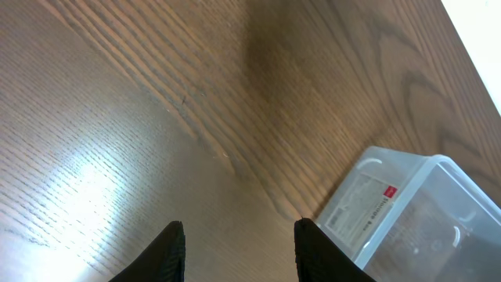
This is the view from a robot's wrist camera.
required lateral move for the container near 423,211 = Right
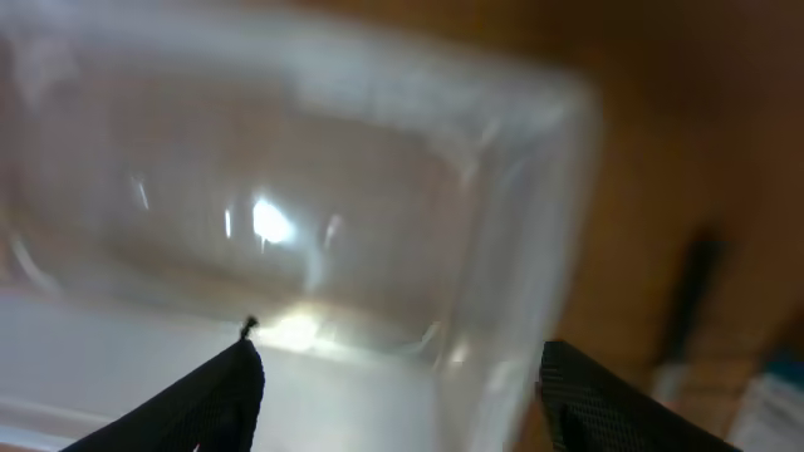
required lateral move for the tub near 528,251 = Right
